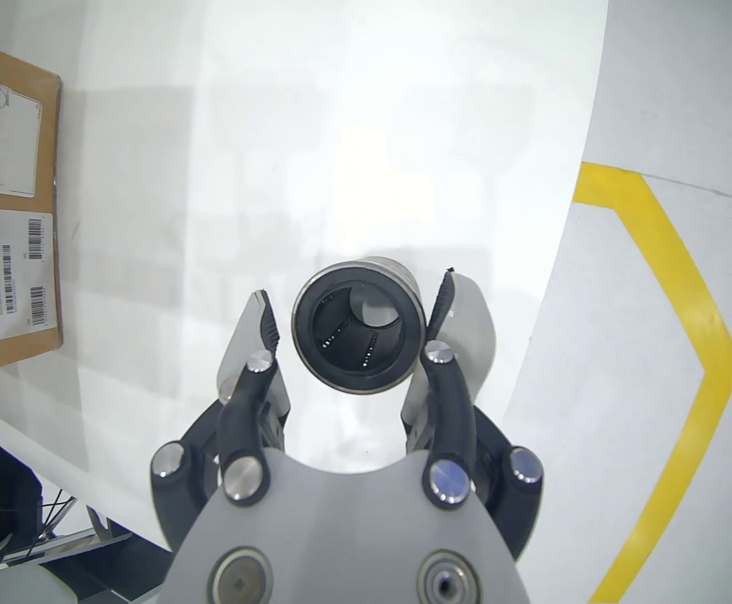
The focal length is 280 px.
camera range to the spot at pixel (401, 306) (mm) = 95
camera range to the spot at pixel (574, 476) (mm) = 727
camera range to the spot at pixel (122, 67) (mm) = 183
camera range to the spot at pixel (621, 283) (mm) = 652
camera range to the spot at pixel (150, 272) (mm) = 203
